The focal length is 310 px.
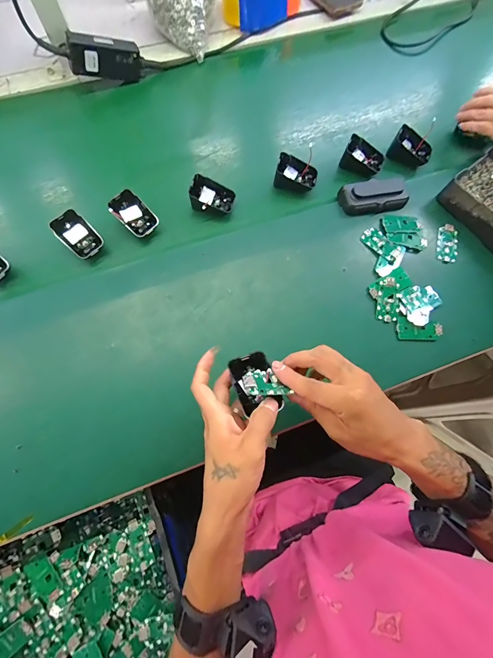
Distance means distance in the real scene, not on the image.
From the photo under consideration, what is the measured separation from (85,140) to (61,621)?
2.546 feet

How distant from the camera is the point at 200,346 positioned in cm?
43.5

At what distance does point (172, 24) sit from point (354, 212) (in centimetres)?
49.5

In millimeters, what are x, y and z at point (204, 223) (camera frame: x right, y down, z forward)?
(-68, -170, 497)

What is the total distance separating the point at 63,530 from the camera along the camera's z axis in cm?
45.2

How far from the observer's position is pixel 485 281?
1.667ft

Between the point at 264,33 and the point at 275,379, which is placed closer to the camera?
the point at 275,379

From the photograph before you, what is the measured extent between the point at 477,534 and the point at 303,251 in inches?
15.44

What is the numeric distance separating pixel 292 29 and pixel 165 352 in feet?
2.320

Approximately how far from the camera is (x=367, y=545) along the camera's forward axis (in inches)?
12.89

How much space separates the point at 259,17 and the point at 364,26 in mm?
226

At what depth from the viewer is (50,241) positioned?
472 mm

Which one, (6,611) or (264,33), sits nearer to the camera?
(6,611)

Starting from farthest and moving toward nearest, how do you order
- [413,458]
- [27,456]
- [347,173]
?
[347,173], [27,456], [413,458]

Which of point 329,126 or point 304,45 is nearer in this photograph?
point 329,126

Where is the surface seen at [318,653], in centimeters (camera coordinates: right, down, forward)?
(5.1, 23.3, 22.8)

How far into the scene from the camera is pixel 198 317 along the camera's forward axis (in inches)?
17.34

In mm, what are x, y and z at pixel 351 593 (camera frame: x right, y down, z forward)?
(90, 227, 272)

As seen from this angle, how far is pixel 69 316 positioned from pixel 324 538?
442mm

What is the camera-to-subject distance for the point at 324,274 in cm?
47.3

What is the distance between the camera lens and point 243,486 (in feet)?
0.874

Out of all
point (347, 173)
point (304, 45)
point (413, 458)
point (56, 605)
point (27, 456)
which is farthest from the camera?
point (304, 45)

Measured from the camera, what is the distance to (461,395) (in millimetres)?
899
